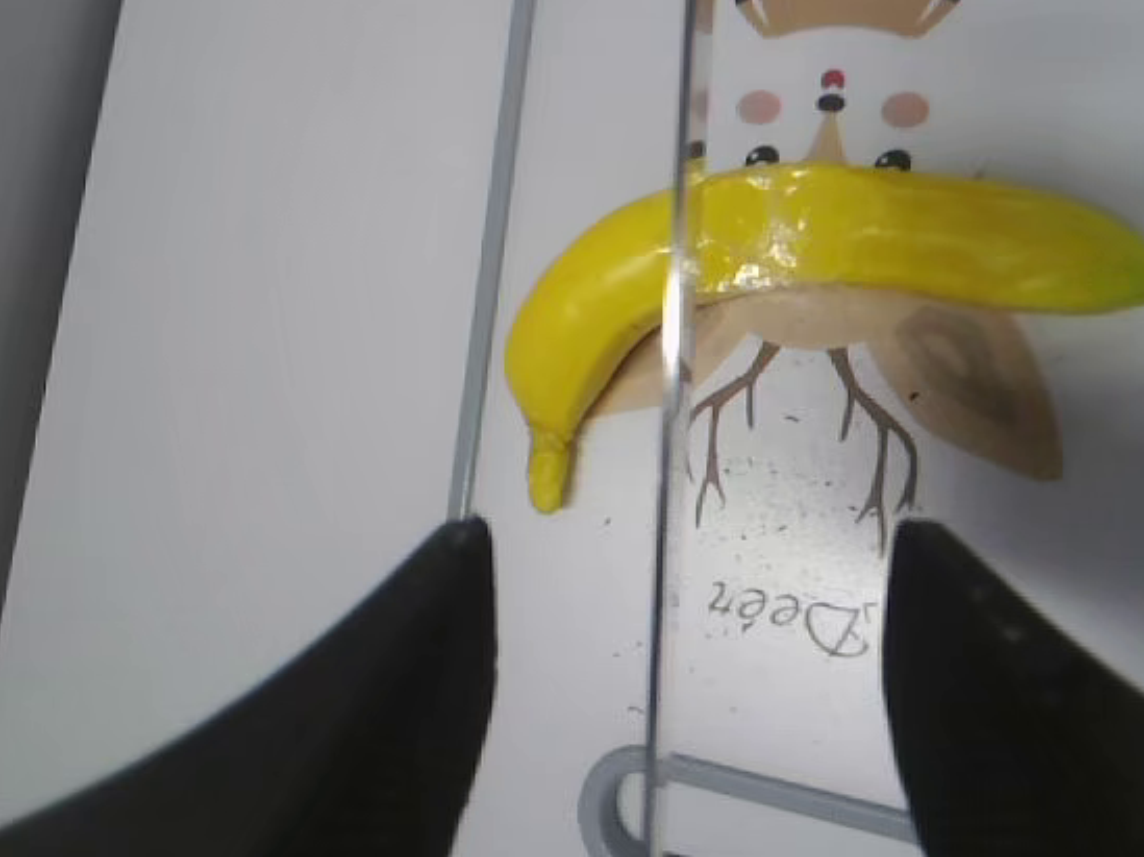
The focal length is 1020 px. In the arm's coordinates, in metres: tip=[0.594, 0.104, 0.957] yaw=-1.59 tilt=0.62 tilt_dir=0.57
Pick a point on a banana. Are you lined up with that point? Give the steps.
Banana: pixel (830, 240)
Where the gripper would land if lowered straight down: (913, 536)
Offset right in the picture ≈ -0.013 m
Offset up in the picture ≈ 0.076 m
Picture right, in the arm's axes = (cos(yaw), sin(yaw)) = (cos(-1.59), sin(-1.59)) = (-0.019, -1.000)
Picture up, in the arm's axes = (-sin(yaw), cos(yaw)) = (1.000, -0.019)
Move = offset right × picture right + offset up × picture up = -0.013 × (-0.019, -1.000) + 0.076 × (1.000, -0.019) = (0.076, 0.012) m
Target = tip + move = (0.594, 0.104) + (0.076, 0.012) = (0.670, 0.116) m
Length of the move = √(0.076² + 0.012²) = 0.077 m
Lined up (within 0.02 m)? 0.077 ≥ 0.02, so no
